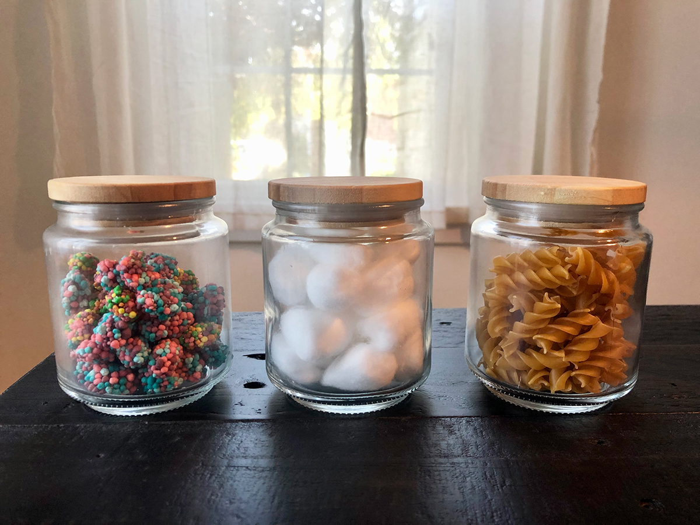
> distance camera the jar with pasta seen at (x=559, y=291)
~38.5 centimetres
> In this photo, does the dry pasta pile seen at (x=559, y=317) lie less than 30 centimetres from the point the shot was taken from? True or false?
False
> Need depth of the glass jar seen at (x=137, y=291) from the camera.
~38.1 centimetres
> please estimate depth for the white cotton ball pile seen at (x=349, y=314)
~38.7 centimetres
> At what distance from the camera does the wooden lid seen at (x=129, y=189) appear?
~37.2 centimetres
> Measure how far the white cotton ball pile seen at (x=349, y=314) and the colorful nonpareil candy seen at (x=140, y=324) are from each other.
~10.2 centimetres
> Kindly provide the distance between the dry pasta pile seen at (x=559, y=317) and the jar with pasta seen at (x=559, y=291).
~1.3 centimetres
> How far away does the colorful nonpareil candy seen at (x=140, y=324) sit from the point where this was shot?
~38.7 centimetres
